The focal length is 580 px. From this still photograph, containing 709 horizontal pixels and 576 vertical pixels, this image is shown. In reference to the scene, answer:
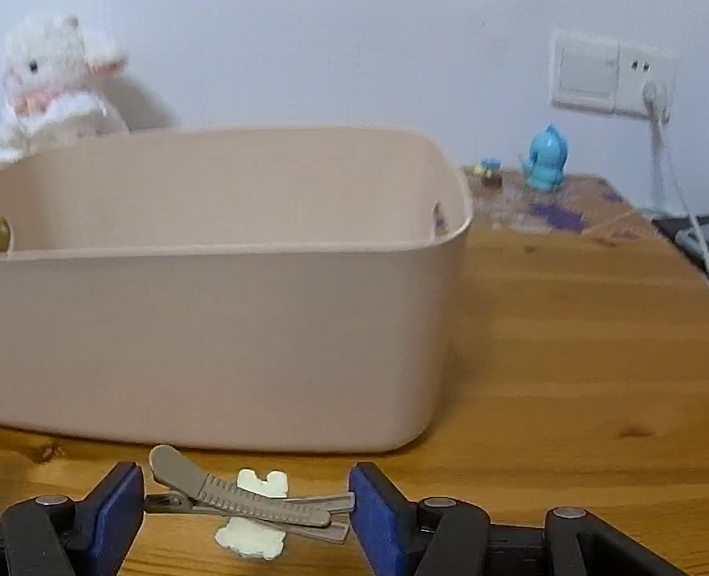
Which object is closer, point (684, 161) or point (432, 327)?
point (432, 327)

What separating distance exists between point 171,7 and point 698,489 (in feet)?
2.275

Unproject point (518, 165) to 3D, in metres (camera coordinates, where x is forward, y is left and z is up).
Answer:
(0.729, -0.212, 0.157)

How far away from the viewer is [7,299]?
9.01 inches

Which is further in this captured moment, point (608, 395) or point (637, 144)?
point (637, 144)

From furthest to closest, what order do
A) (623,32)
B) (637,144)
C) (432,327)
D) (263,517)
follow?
1. (637,144)
2. (623,32)
3. (432,327)
4. (263,517)

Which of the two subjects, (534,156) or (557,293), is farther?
(534,156)

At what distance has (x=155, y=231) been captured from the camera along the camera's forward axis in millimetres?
430

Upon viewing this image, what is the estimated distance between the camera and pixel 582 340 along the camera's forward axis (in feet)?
1.277

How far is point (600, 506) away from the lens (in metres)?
0.261

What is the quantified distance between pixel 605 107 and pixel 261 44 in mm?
433

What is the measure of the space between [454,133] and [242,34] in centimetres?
28.1

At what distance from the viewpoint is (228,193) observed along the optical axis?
41.8 cm

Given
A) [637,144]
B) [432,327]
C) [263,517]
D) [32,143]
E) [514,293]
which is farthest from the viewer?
[637,144]

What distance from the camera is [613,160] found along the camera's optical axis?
2.369ft

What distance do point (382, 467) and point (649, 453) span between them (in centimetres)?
15.3

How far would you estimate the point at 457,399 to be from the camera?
0.335 meters

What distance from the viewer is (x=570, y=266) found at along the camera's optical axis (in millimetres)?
489

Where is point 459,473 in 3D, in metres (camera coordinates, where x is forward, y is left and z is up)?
(0.282, -0.055, -0.091)

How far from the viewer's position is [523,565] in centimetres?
8.7

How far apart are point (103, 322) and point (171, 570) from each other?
0.112 metres

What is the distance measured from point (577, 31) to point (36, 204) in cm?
62.8

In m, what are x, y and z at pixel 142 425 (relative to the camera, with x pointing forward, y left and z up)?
(0.268, 0.102, -0.066)
